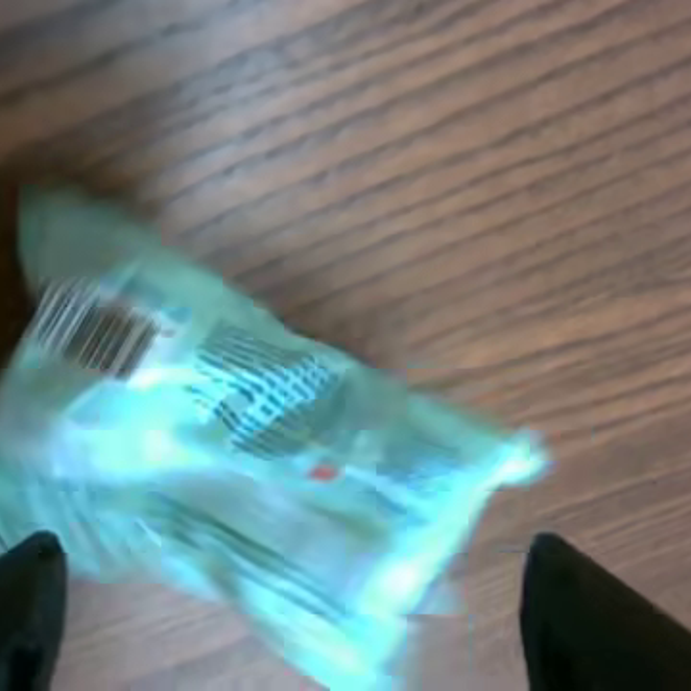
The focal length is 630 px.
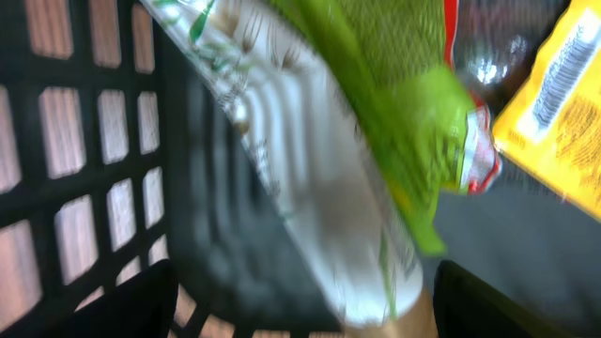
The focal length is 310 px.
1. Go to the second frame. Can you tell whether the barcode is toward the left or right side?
right
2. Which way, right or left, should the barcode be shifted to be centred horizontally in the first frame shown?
right
